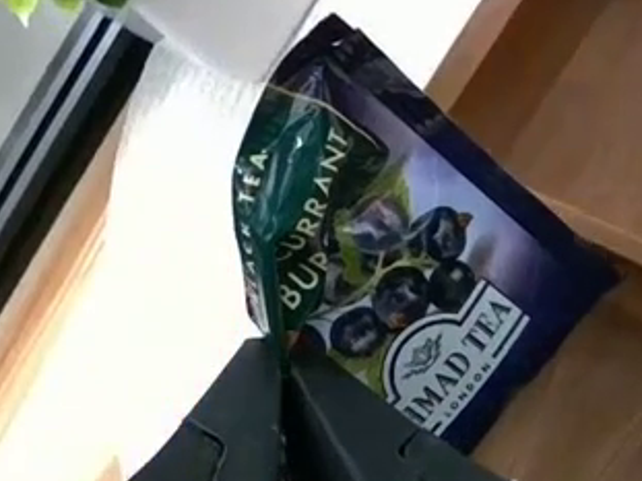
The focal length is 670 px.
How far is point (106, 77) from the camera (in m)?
0.254
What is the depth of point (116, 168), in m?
0.251
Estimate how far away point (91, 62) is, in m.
0.251
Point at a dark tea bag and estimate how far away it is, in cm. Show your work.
Pixel: (422, 273)
Endpoints: (251, 124), (526, 380)
Size in the image = √((526 − 251)² + (380 − 124)²) = 376 px
Real size ≈ 6.2 cm
Depth = focal length × real size / size in the image = 670 × 6.2 / 376 = 11.0 cm
